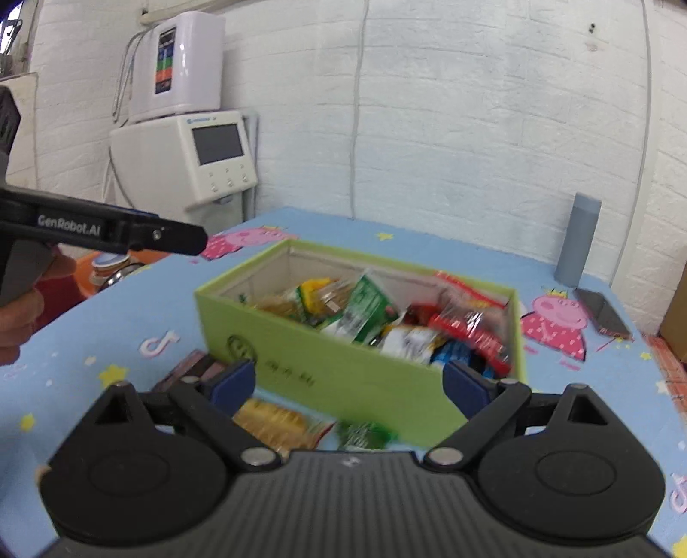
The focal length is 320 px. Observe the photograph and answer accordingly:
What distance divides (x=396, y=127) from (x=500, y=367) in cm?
60.5

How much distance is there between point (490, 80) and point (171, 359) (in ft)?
2.45

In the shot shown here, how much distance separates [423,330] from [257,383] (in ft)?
0.53

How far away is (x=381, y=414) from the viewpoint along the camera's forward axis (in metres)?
0.24

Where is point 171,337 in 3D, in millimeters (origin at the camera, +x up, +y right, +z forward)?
(-62, -224, 344)

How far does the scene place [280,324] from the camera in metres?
0.24

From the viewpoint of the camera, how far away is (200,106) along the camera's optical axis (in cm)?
65.1

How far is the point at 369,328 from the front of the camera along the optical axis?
11.31 inches

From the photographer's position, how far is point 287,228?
2.332ft

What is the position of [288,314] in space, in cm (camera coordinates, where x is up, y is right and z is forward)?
(-2.8, -6.4, 30.5)

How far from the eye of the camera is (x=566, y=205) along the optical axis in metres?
0.57

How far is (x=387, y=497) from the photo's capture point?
0.148ft

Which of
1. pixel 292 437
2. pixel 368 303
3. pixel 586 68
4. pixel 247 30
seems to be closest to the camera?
pixel 292 437

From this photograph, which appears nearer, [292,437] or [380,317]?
[292,437]

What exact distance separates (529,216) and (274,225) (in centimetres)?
58.4

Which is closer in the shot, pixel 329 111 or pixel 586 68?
pixel 586 68

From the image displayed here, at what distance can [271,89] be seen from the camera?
2.385 feet

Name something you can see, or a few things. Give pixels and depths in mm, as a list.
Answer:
- red date packet (477, 322): 241 mm
